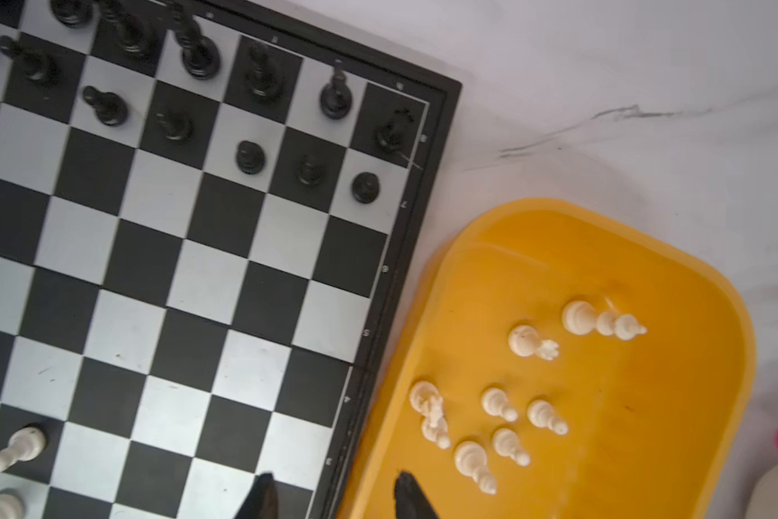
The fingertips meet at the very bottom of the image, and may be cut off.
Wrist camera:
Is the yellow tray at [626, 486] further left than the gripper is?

no

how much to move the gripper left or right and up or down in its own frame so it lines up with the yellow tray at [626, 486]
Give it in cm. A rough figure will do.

right: 17, down: 11

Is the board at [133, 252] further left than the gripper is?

yes

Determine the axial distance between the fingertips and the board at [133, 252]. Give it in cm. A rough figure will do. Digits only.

13

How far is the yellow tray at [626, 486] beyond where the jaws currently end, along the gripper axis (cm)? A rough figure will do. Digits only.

8

